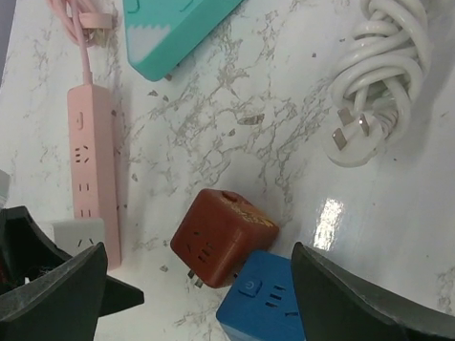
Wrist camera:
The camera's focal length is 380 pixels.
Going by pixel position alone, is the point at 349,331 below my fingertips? Yes.
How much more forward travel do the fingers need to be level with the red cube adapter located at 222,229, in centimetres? 7.9 cm from the fingertips.
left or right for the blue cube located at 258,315 The blue cube located at 258,315? right.
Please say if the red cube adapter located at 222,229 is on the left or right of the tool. I'm going with right.
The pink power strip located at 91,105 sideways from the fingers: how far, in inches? I'd say 4.4 in left.
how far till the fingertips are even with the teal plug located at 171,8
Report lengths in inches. About 10.5 in, forward only.
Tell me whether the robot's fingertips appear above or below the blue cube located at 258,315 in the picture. The robot's fingertips appear above the blue cube located at 258,315 in the picture.
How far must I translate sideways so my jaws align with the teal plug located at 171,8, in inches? Best guess: 0.9 in left.
